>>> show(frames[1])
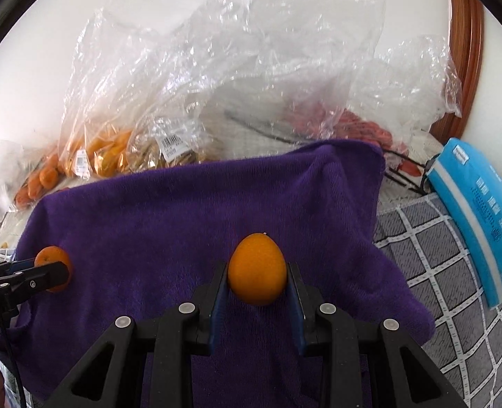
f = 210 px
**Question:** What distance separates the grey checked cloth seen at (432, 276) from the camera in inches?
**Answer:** Around 4.4 inches

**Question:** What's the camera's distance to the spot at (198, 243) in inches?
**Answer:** Around 5.9 inches

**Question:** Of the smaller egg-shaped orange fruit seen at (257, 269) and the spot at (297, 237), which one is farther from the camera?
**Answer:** The spot at (297, 237)

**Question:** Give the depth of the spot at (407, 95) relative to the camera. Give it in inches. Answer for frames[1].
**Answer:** Around 7.7 inches

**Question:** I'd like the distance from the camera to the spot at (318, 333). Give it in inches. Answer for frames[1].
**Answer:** Around 2.4 inches

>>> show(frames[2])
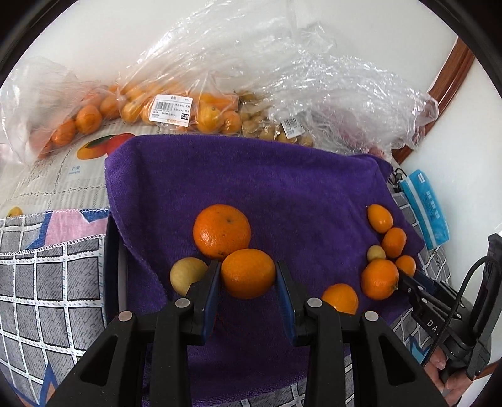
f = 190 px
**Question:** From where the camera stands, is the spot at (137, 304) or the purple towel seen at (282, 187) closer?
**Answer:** The spot at (137, 304)

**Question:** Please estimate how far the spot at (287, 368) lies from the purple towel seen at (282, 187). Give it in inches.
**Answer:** Around 6.8 inches

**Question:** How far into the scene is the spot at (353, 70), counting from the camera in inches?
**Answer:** Around 6.2 inches

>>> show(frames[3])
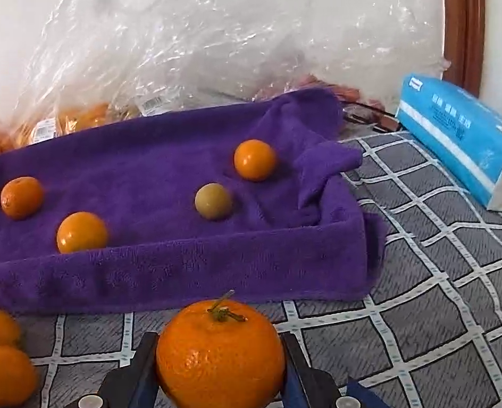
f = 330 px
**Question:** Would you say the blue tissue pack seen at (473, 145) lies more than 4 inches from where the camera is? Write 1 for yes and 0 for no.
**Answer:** 1

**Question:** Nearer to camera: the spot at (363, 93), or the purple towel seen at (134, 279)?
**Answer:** The purple towel seen at (134, 279)

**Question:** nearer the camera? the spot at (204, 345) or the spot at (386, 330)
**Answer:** The spot at (204, 345)

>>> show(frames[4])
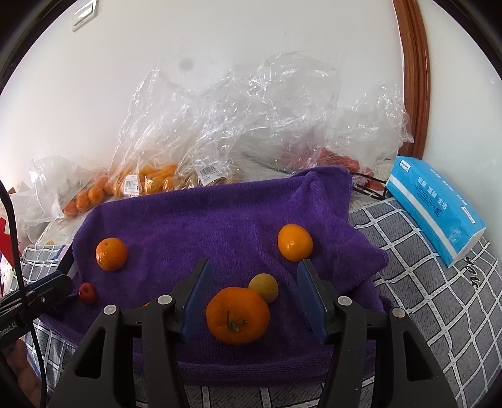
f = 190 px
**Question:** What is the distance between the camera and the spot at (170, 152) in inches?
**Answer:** Around 12.0 inches

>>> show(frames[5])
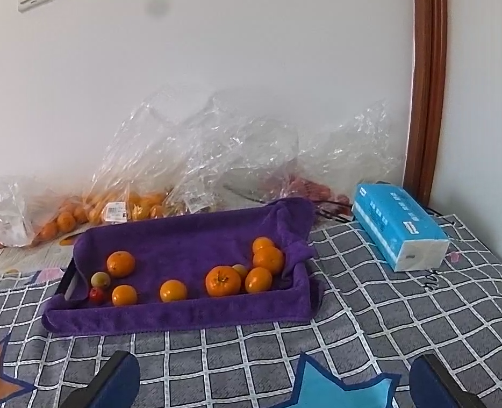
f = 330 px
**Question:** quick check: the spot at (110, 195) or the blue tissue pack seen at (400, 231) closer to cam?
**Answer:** The blue tissue pack seen at (400, 231)

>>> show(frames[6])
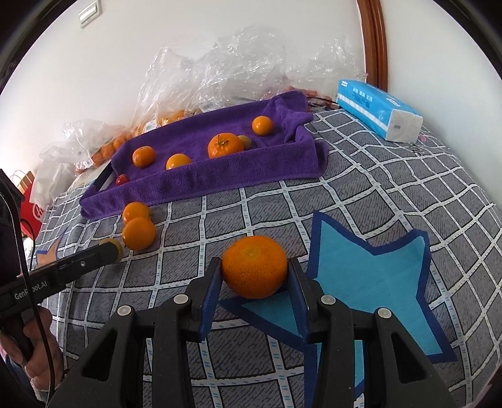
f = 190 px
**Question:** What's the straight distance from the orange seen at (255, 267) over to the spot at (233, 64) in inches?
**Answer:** Around 14.7 inches

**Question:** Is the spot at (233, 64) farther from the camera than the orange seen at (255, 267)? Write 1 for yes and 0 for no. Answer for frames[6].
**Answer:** 1

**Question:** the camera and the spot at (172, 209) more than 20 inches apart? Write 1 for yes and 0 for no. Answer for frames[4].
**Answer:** 0

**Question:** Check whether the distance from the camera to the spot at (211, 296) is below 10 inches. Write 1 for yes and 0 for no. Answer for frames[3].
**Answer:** 1

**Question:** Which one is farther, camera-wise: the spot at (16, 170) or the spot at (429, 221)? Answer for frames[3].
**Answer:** The spot at (16, 170)

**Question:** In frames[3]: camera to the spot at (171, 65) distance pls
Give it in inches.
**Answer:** Around 13.0 inches

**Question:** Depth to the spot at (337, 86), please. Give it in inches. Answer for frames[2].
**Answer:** Around 7.3 inches

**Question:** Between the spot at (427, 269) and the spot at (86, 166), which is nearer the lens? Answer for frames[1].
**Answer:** The spot at (427, 269)

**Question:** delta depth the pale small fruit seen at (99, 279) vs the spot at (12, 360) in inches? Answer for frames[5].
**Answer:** Around 4.2 inches

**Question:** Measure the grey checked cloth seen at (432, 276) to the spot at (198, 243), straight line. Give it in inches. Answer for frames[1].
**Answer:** Around 7.2 inches

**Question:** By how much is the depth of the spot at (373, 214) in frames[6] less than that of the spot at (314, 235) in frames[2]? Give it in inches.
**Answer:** 1.5 inches

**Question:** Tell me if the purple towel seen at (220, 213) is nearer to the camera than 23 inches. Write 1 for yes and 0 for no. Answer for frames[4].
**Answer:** 1

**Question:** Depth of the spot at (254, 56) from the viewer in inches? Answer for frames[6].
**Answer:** Around 10.5 inches

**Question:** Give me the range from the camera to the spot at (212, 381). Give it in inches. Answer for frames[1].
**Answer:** Around 3.4 inches

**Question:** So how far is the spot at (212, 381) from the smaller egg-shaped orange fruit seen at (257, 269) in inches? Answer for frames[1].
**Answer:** Around 2.9 inches

